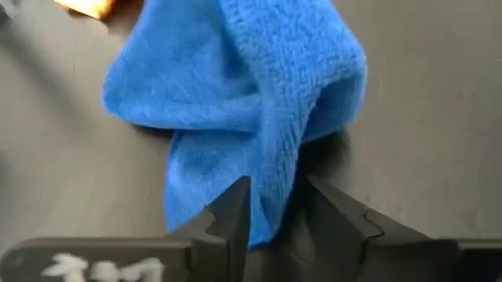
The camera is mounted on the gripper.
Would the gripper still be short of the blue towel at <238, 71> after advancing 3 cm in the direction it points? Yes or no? Yes.
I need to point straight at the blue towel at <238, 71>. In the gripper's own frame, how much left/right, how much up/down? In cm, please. Left by 1.9 cm, up by 4.2 cm.
